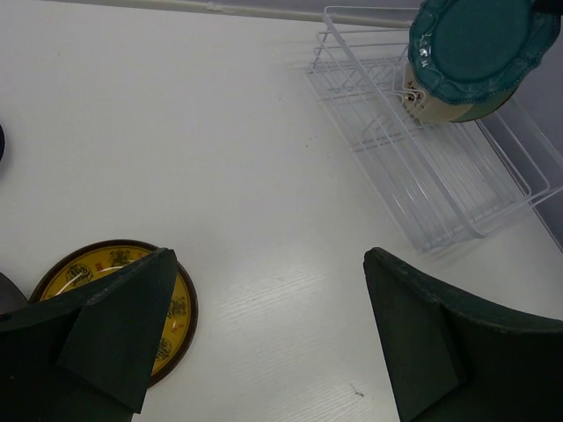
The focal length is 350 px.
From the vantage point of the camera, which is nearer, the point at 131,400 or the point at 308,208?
the point at 131,400

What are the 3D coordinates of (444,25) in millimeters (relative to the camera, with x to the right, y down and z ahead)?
(256, -305, 542)

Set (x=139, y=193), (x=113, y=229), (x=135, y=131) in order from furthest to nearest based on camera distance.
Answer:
1. (x=135, y=131)
2. (x=139, y=193)
3. (x=113, y=229)

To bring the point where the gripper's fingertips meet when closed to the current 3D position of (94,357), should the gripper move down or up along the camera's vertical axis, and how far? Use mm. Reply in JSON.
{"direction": "down", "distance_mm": 20}

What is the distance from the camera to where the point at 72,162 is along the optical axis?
0.384 meters

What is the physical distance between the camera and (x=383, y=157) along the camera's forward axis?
0.576 meters

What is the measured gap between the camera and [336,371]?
1.279ft

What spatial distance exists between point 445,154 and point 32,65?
658mm

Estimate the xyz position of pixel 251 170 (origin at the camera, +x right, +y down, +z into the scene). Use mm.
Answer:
(-45, -61, 467)

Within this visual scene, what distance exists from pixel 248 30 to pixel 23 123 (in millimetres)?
385

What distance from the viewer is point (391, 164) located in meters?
0.576

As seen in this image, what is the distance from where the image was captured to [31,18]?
45.2 cm

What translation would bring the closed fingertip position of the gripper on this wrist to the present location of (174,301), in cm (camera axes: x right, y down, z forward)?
(-10.8, 7.2, 20.7)

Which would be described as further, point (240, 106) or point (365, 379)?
point (240, 106)

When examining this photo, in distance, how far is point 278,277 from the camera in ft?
1.359

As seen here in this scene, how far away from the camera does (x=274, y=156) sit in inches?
19.37

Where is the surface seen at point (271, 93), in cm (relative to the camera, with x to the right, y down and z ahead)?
(-2.0, -19.5, 54.7)

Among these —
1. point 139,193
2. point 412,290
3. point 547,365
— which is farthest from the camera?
point 139,193

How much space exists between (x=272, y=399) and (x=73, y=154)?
348mm

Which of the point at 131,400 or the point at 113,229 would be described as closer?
the point at 131,400

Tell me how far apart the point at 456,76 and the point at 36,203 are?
60.1 cm

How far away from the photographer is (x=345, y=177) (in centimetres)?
52.5

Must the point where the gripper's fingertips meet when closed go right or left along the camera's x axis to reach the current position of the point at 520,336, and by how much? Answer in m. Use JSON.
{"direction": "right", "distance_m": 0.043}

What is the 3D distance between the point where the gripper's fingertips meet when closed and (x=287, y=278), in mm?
275

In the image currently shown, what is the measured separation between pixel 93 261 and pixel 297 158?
0.298 meters

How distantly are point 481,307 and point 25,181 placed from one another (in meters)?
0.426

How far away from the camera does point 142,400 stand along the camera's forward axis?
4.60 inches
